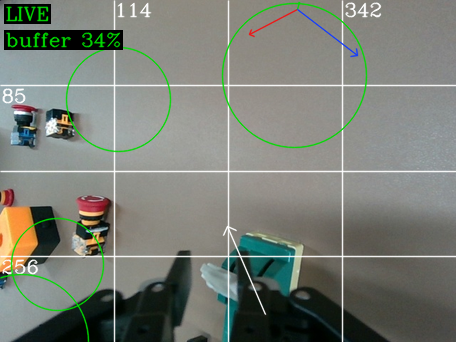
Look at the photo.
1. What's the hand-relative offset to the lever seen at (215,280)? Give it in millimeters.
right 2 millimeters, then down 11 millimeters, then forward 12 millimeters
